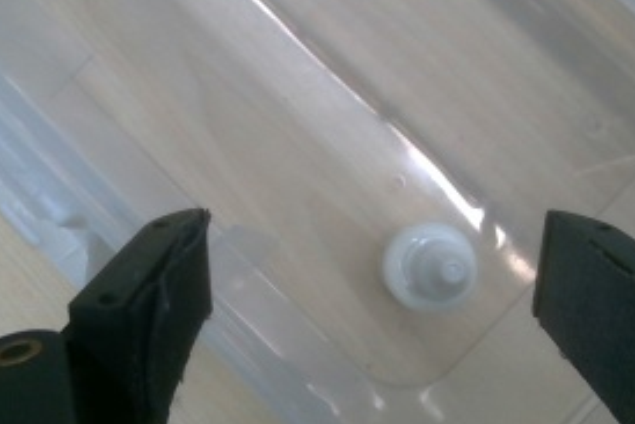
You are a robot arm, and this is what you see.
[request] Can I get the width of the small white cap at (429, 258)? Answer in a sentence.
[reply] The small white cap at (429, 258) is approximately 4.0 centimeters in width.
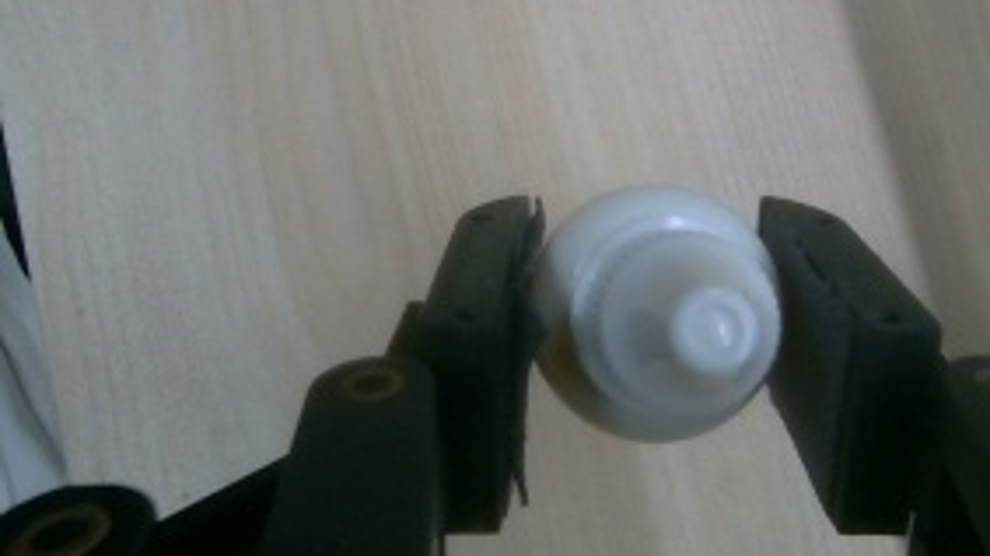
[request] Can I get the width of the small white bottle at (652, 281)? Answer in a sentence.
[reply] The small white bottle at (652, 281) is approximately 2.6 centimeters in width.
